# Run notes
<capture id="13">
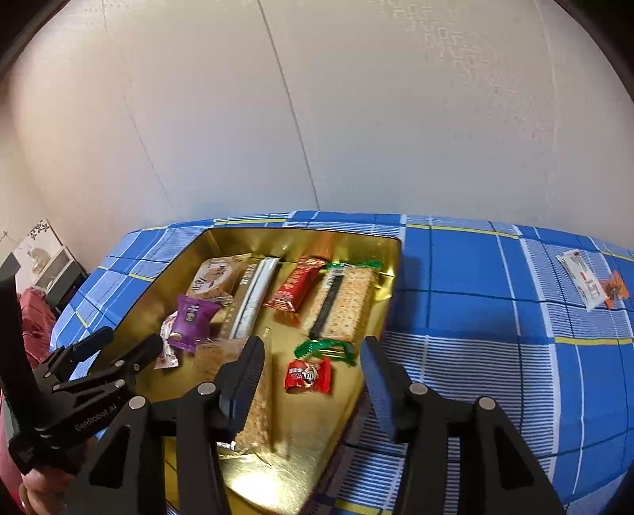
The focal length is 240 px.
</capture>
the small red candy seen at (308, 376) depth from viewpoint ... 6.7 inches.
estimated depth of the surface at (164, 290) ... 11.1 inches.
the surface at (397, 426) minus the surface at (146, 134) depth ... -12.6 inches.
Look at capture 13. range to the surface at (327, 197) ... 15.4 inches.
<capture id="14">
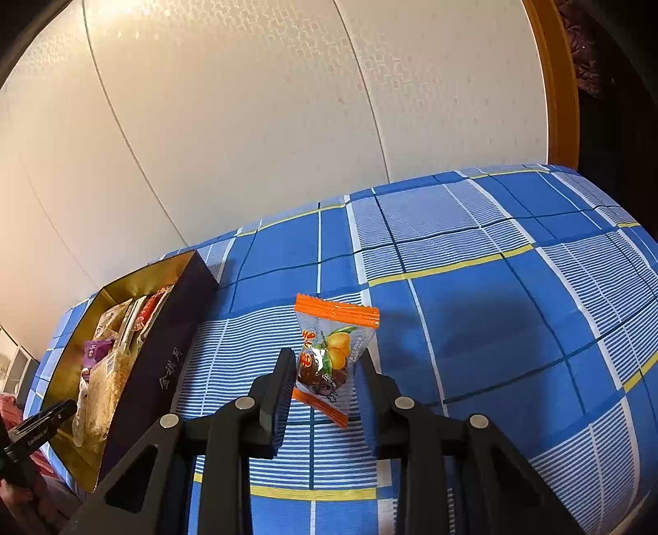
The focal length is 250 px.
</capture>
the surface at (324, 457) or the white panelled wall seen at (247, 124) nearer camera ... The surface at (324, 457).
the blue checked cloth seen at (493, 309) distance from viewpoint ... 6.0 inches.
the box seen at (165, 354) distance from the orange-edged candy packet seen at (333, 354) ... 6.4 inches.
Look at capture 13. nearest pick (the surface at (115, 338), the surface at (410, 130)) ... The surface at (115, 338).
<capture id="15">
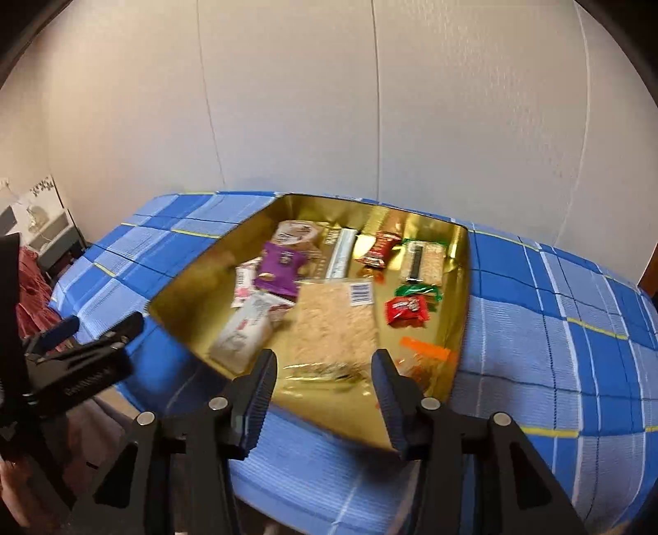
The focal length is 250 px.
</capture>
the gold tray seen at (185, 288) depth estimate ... 10.0 inches.
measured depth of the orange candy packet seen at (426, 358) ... 7.3 inches.
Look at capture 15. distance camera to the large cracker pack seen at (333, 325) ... 8.3 inches.
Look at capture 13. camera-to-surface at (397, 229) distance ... 11.9 inches.
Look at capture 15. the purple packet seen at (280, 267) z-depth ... 10.8 inches.
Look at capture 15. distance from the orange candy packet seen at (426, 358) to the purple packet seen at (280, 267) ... 6.9 inches.
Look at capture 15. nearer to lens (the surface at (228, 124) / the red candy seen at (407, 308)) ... The red candy seen at (407, 308).
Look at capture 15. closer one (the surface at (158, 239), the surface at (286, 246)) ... The surface at (286, 246).
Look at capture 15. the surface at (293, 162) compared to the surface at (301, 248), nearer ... The surface at (301, 248).
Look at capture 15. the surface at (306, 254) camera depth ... 12.2 inches.
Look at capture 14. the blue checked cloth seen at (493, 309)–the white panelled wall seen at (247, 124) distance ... 14.8 inches.
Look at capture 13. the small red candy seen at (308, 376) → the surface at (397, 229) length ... 8.7 inches.
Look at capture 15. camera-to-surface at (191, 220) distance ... 18.3 inches.
